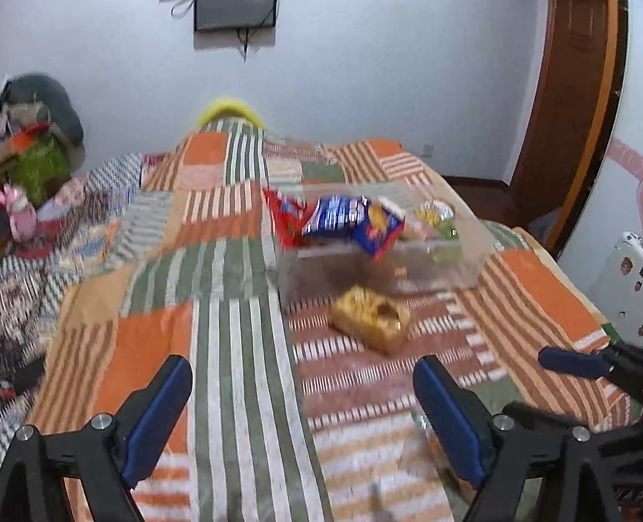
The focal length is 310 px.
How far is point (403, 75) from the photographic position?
1.523 meters

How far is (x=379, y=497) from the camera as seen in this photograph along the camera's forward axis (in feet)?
0.554

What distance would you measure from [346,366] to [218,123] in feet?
2.860

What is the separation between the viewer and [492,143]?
1.949 metres

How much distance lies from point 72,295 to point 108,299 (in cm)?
11.0

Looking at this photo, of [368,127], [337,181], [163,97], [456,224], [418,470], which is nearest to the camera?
[418,470]

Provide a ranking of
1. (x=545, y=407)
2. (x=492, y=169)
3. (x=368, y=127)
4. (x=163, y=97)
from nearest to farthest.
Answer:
(x=545, y=407), (x=163, y=97), (x=368, y=127), (x=492, y=169)

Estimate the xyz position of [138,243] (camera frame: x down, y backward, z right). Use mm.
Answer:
(-37, -509, -346)

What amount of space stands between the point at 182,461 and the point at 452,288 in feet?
1.146

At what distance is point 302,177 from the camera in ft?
2.292

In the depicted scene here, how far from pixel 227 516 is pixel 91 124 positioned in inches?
73.18

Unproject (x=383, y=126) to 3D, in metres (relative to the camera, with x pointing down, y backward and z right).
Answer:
(-0.821, -1.725, 0.382)

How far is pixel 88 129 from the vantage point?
1225 mm

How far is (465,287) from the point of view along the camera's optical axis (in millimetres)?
361

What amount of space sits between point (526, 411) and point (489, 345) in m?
0.170

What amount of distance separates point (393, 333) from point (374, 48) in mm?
1692

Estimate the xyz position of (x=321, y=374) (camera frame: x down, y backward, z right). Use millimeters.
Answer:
(102, -261, 0)

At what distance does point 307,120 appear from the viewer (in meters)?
1.601

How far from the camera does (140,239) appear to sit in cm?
51.7

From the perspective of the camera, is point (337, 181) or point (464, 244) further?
point (337, 181)

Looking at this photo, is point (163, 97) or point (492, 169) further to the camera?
point (492, 169)

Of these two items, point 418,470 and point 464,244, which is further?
point 464,244

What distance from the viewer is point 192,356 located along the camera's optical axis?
0.931ft
